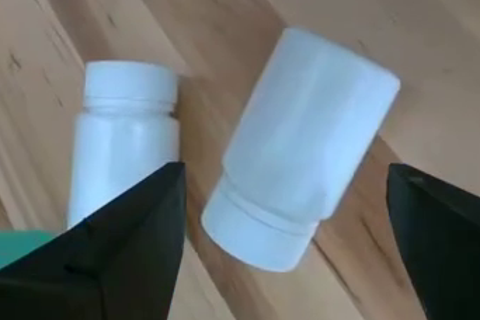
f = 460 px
lateral gap from the gripper to the white cap near (x=260, y=236): 8mm to the left
lateral gap from the gripper to the bottle near (x=125, y=129): 55mm to the left
the bottle near (x=125, y=129) forward separation from the fingertips along the gripper's pointing direction: 52mm
end effector approach distance the white cap near (x=260, y=236): 17mm
